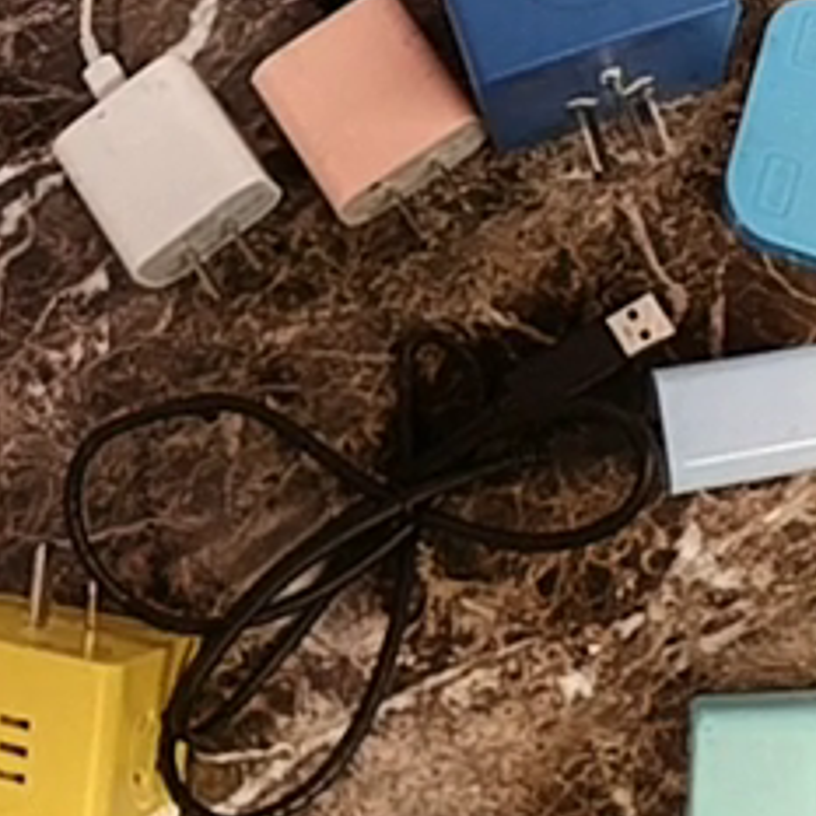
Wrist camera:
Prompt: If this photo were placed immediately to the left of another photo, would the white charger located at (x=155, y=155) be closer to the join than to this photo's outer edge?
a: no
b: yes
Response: a

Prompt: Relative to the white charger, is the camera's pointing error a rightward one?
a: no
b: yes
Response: b

